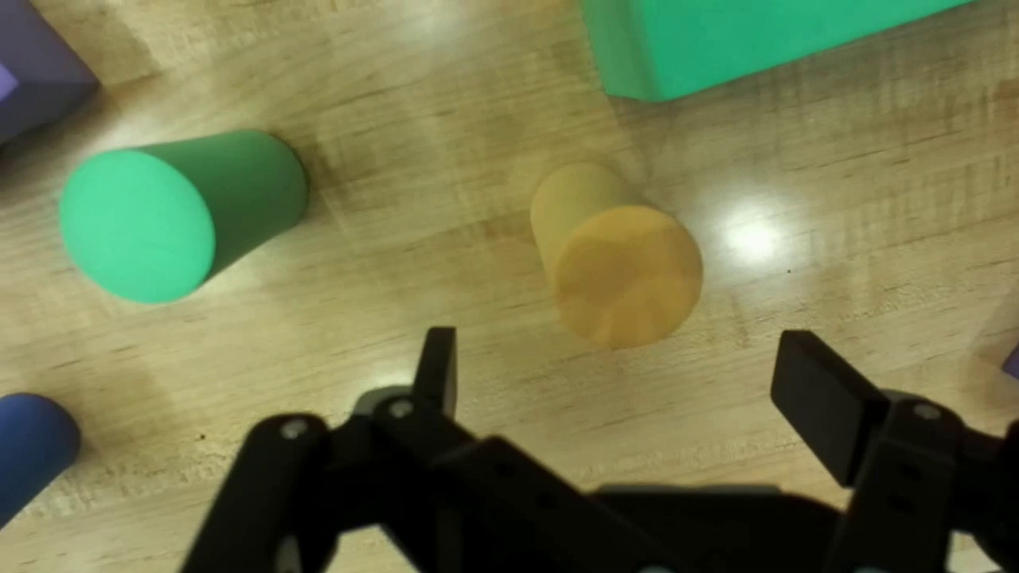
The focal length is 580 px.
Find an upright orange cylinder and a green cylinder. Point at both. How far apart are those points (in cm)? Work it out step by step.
Upright orange cylinder: pixel (629, 274), depth ≈ 14.1 cm
Green cylinder: pixel (136, 227), depth ≈ 14.2 cm
Difference across the image ≈ 12.0 cm
Depth difference = 14.2 - 14.1 = 0.1 cm
Distance = √(difference across the image² + depth difference²) = √(12.0² + 0.1²) = 12.0 cm
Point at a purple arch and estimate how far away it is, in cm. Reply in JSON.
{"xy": [36, 88], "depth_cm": 17.5}
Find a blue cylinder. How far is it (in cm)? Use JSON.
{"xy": [32, 446], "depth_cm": 22.2}
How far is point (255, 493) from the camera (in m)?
0.09
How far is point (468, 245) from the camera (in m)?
0.22
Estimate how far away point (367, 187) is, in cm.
21.4
